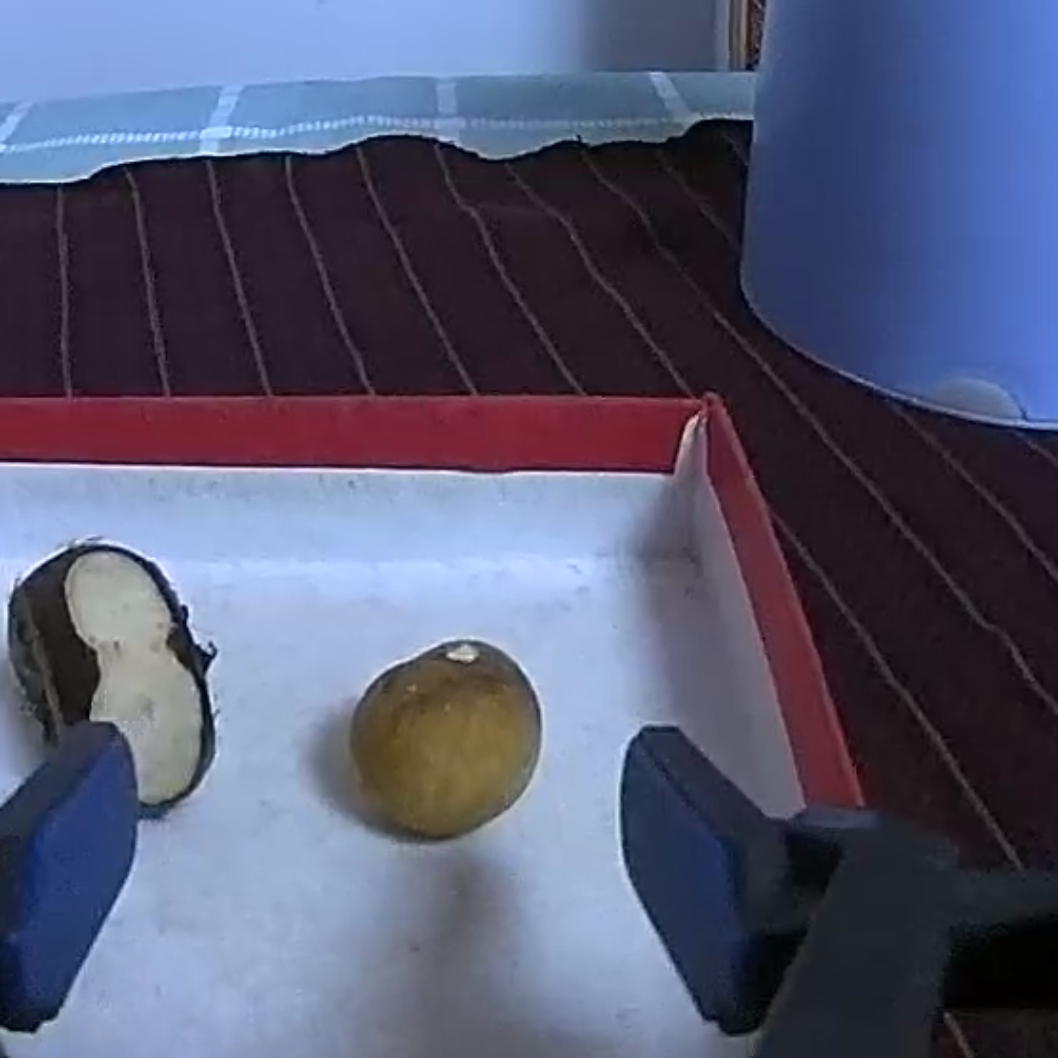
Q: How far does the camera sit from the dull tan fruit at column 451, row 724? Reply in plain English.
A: The dull tan fruit at column 451, row 724 sits about 199 mm away.
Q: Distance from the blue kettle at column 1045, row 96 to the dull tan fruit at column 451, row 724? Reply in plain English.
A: The distance is about 204 mm.
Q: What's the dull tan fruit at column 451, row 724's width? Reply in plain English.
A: Best guess: 28 mm.
